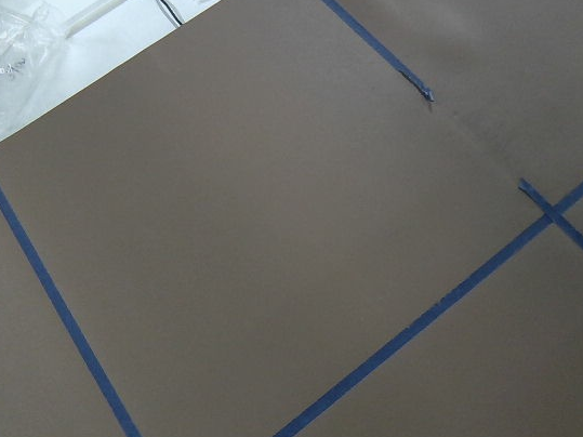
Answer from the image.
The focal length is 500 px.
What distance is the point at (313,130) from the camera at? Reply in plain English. The camera is 497 millimeters from the point at (313,130).
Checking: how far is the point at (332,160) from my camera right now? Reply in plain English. About 486 millimeters.
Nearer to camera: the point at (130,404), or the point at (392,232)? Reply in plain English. It looks like the point at (130,404) is nearer.
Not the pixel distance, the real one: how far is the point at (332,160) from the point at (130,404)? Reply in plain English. That's roughly 278 millimeters.
